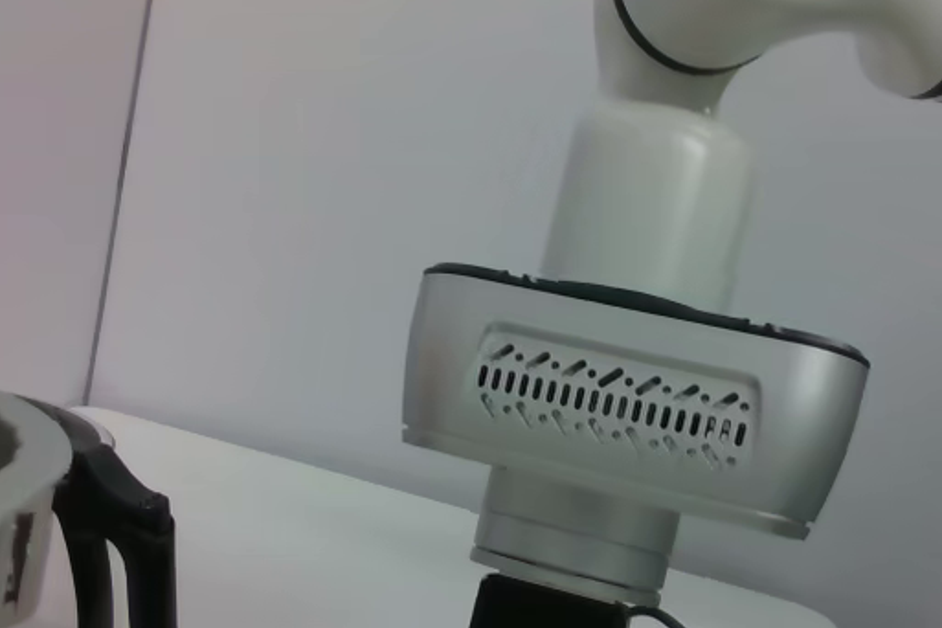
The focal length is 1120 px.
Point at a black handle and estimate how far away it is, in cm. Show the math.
Pixel: (112, 595)
Edge pixels: (71, 565), (173, 549)
Size in the image = √((173 - 71)² + (565 - 549)²) = 103 px
True size ≈ 4.1 cm
Distance from the camera = focal length × true size / size in the image = 1120 × 4.1 / 103 = 44.6 cm
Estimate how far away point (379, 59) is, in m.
0.769
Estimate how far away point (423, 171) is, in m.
0.787
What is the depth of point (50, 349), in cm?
76.9
